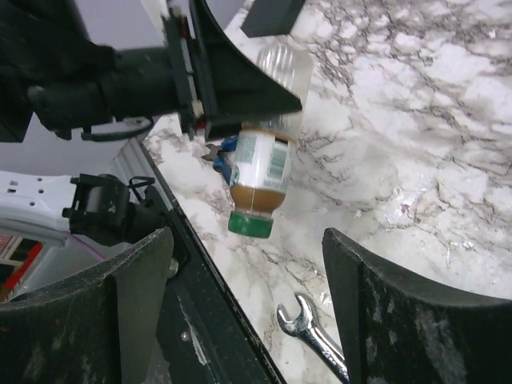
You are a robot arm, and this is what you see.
Question: Would a coin placed midway between the bottle seen at (266, 146) and the marble seen at (402, 160) be on the left of the marble seen at (402, 160) in the photo?
Answer: yes

Question: Which side of the photo is the marble seen at (402, 160) not on, right or left?
Answer: left

